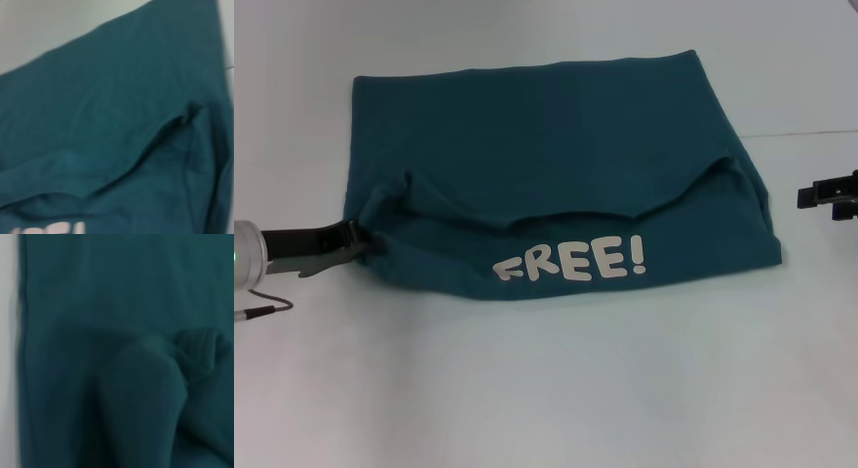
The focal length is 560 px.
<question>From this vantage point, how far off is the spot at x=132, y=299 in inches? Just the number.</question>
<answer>12.3</answer>
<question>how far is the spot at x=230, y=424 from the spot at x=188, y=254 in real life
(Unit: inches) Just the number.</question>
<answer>5.4</answer>
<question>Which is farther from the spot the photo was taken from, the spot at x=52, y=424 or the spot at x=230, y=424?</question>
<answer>spot at x=230, y=424</answer>
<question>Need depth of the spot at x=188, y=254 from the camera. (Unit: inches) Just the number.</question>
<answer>14.8</answer>
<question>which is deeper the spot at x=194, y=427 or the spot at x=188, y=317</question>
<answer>spot at x=188, y=317</answer>
